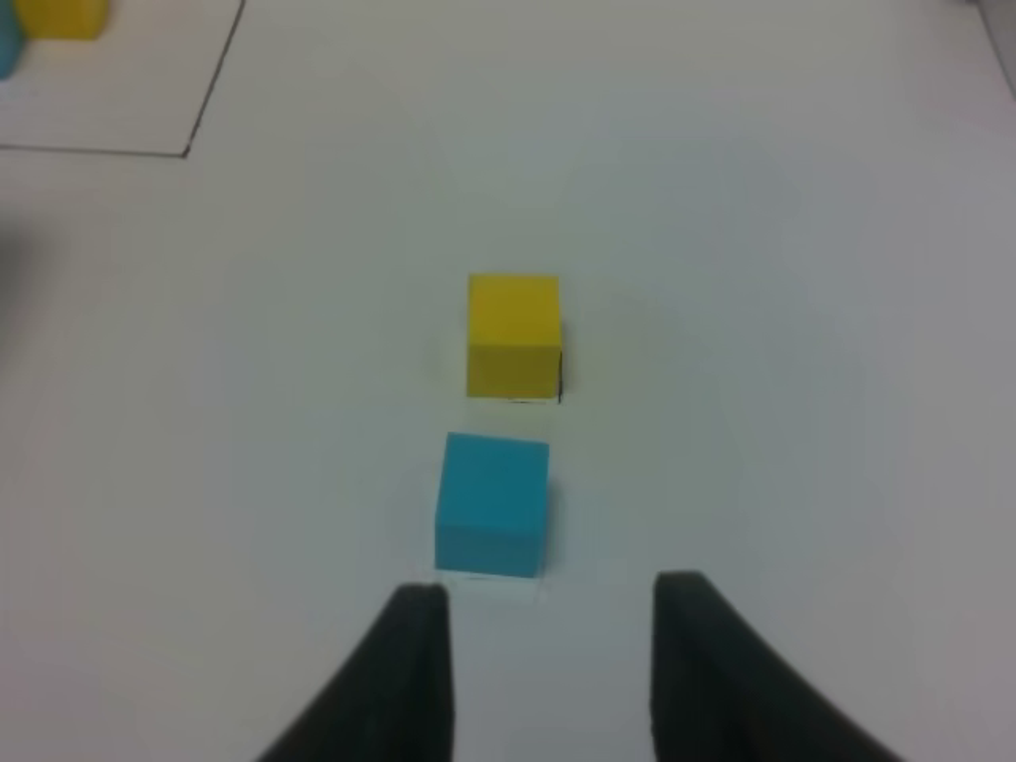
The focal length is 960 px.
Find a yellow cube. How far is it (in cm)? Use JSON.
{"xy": [511, 337], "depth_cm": 41.3}
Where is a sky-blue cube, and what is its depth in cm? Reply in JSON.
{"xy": [494, 504], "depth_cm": 36.5}
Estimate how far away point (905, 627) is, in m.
0.384
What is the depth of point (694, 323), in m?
0.476
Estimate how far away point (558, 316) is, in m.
0.422
